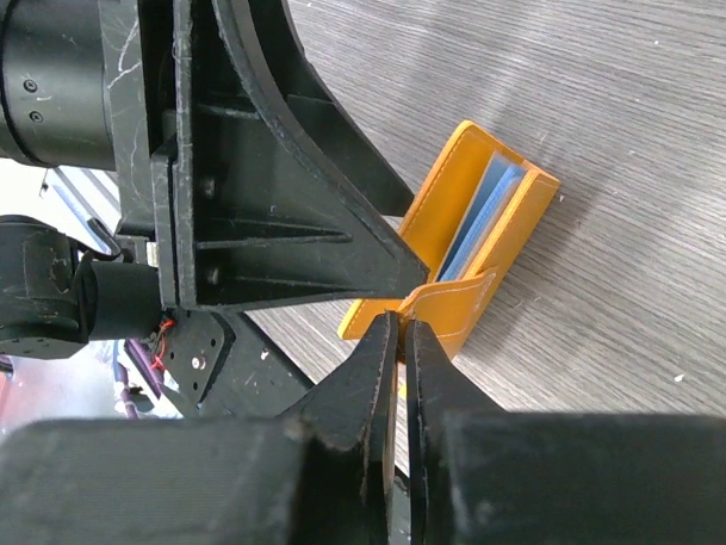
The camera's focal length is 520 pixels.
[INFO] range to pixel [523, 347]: 247 millimetres
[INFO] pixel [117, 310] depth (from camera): 404 millimetres
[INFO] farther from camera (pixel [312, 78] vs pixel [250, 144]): pixel [312, 78]
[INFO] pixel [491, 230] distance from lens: 192 millimetres
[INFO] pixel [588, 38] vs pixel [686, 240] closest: pixel [686, 240]
